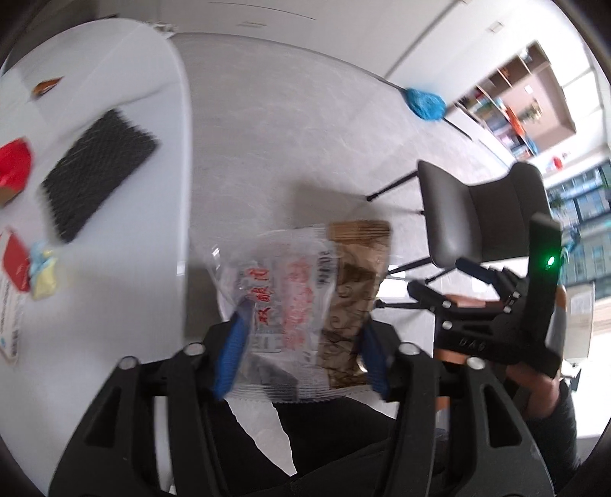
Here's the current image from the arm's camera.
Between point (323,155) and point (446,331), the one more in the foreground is point (446,331).
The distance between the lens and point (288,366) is 0.105 meters.
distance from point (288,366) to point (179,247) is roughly 0.141 meters
